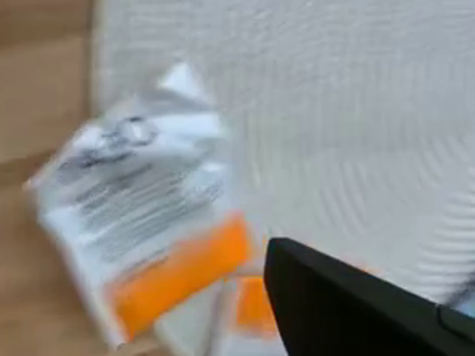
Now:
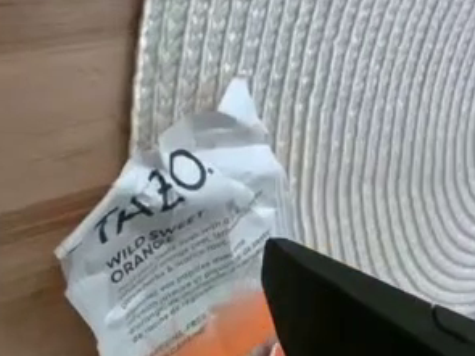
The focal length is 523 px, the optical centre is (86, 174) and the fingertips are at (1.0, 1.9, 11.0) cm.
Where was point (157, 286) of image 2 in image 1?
[122, 221]
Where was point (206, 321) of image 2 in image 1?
[169, 252]
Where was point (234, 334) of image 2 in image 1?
[194, 266]
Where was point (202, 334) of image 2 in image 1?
[165, 262]
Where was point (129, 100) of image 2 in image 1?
[87, 80]
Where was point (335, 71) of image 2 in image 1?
[281, 53]
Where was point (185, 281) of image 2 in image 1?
[146, 218]
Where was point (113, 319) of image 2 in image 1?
[86, 243]
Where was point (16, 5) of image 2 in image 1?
[4, 15]
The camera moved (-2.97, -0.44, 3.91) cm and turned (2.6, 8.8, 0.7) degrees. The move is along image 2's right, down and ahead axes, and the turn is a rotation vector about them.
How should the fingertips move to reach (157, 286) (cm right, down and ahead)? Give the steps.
In image 1: (122, 221)
Lens distortion: small
Without the rotation = (122, 221) rotated by (-2.6, -8.8, -0.7) degrees = (42, 245)
Parallax in x = 42 - 157 = -115 px
Pixels from centre = 42 - 86 = -44 px
Depth = (focal length × move right - pixels from centre × move ahead) / parallax = (523 × (-2.97) - (-44) × 3.91) / (-115) = (-1553.31 - (-172.04)) / (-115) = -1381.27 / (-115) = 12.0 cm
Right of the camera = (x - centre x) × depth / focal length = (157 - 86) × 12.0 / 523 = 1.6 cm
Down from the camera = (y - centre y) × depth / focal length = (286 - 174) × 12.0 / 523 = 2.6 cm
From the fingertips = (right, down, depth) - fingertips = (1.6, 2.6, 12.0) - (1.0, 1.9, 11.0) = (0.6, 0.7, 1.0) cm
Between the fingers? maybe
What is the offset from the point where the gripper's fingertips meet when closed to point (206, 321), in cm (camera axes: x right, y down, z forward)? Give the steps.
In image 1: (169, 252)
Lens distortion: small
Without the rotation = (169, 252) rotated by (-2.6, -8.8, -0.7) degrees = (89, 275)
Parallax in x = 89 - 206 = -117 px
Pixels from centre = 89 - 86 = 3 px
Depth = (focal length × move right - pixels from centre × move ahead) / parallax = (523 × (-2.97) - 3 × 3.91) / (-117) = (-1553.31 - 11.73) / (-117) = -1565.04 / (-117) = 13.4 cm
Right of the camera = (x - centre x) × depth / focal length = (206 - 86) × 13.4 / 523 = 3.1 cm
Down from the camera = (y - centre y) × depth / focal length = (321 - 174) × 13.4 / 523 = 3.8 cm
From the fingertips = (right, down, depth) - fingertips = (3.1, 3.8, 13.4) - (1.0, 1.9, 11.0) = (2.1, 1.9, 2.4) cm
Between the fingers? no
